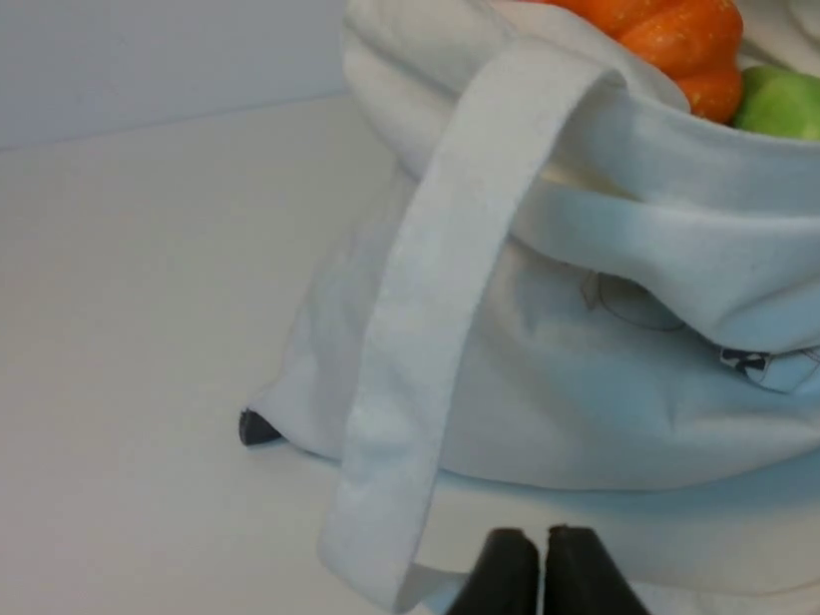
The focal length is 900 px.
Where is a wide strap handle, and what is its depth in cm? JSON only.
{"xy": [529, 88], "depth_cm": 17.8}
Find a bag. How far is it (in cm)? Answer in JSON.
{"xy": [546, 293], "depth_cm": 26.0}
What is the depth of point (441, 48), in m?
0.237
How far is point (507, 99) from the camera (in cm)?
17.7
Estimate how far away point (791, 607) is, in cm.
26.7
